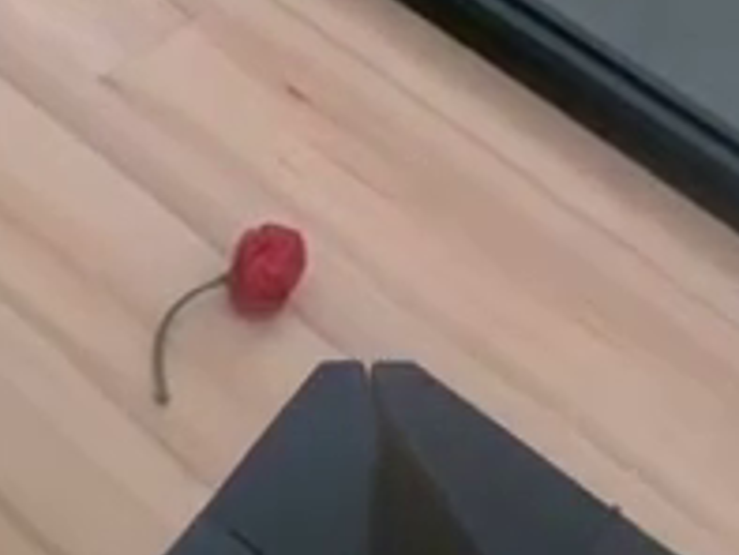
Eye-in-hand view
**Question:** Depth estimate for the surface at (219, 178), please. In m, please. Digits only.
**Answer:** 0.363

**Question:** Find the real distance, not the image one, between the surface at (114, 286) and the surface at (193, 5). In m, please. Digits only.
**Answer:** 0.121

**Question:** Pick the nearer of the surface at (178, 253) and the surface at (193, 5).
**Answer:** surface at (178, 253)

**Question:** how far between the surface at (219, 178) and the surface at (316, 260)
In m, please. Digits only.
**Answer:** 0.040

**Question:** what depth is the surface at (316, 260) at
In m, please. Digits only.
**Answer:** 0.355

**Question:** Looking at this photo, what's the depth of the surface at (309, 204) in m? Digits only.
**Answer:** 0.366

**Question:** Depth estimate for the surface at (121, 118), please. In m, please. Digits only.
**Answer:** 0.366

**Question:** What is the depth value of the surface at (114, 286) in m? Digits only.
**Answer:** 0.330

